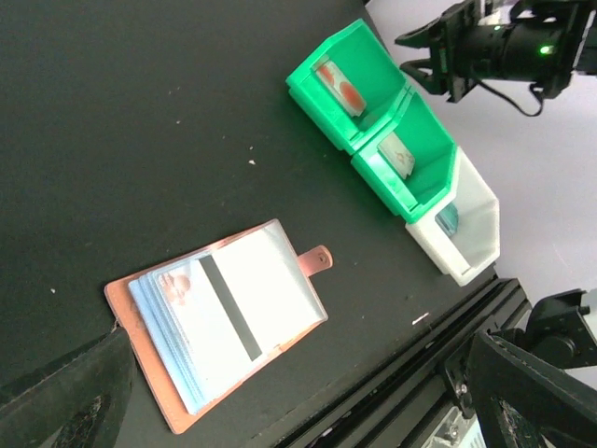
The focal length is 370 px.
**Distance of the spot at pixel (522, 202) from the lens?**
71.0 cm

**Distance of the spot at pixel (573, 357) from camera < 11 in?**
nope

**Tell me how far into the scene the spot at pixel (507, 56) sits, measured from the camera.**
36.9 cm

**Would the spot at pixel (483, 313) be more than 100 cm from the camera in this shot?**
nope

